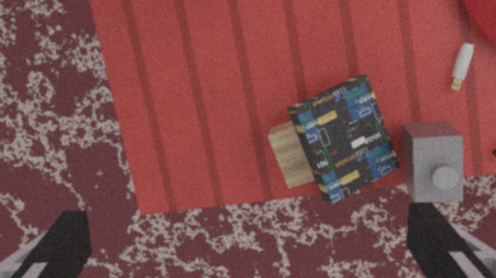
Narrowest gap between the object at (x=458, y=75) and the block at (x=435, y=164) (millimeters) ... 35
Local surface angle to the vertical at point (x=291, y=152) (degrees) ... 90
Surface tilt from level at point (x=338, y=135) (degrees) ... 29
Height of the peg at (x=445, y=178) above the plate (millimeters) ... 12
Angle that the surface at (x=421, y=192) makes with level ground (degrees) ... 1
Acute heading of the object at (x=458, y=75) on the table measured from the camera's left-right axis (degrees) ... 78
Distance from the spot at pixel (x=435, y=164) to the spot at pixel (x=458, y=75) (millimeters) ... 100
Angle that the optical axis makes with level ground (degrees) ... 72
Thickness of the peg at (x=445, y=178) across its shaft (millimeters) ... 23
